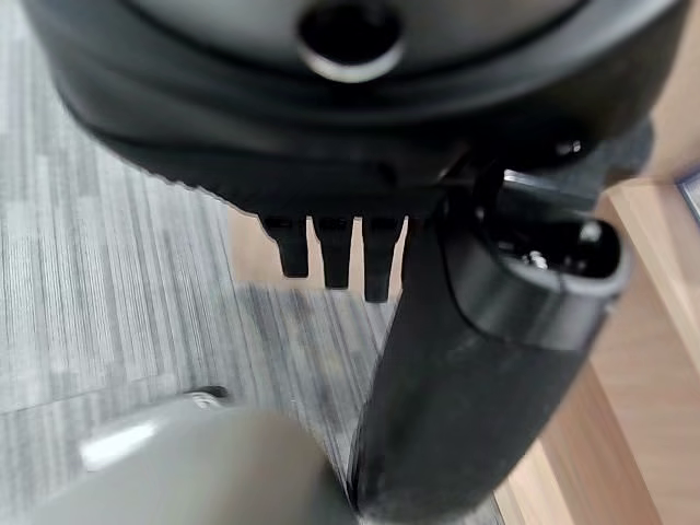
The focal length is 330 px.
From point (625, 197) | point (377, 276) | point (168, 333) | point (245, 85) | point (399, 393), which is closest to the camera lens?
point (245, 85)

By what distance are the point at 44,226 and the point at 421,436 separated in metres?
0.702

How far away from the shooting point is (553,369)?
0.054 m

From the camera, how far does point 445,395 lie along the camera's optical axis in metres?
0.061

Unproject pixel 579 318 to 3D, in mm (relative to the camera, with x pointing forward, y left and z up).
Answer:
(51, -32, -7)

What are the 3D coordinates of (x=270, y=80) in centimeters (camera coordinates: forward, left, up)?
(4.6, 1.3, 2.7)

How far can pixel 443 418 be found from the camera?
6.4 cm

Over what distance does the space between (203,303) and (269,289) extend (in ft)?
0.359

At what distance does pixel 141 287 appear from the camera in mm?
541

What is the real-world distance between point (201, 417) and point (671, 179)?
48.2 cm

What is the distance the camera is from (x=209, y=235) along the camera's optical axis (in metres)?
0.602

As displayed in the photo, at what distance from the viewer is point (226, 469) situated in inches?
3.89

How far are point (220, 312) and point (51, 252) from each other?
26.8 centimetres

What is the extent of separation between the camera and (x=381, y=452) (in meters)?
0.079

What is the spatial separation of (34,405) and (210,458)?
55.9 centimetres

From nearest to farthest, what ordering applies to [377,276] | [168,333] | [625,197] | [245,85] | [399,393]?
[245,85] → [399,393] → [377,276] → [625,197] → [168,333]

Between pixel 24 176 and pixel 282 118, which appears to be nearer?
pixel 282 118

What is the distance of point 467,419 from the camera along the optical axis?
0.061m

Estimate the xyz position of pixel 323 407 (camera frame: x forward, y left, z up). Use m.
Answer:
(0.571, 0.074, -0.227)

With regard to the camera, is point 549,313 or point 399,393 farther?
point 399,393

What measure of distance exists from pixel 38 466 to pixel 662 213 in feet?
2.658

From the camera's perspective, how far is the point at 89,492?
0.383 ft

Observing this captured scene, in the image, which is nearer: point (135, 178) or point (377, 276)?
point (377, 276)
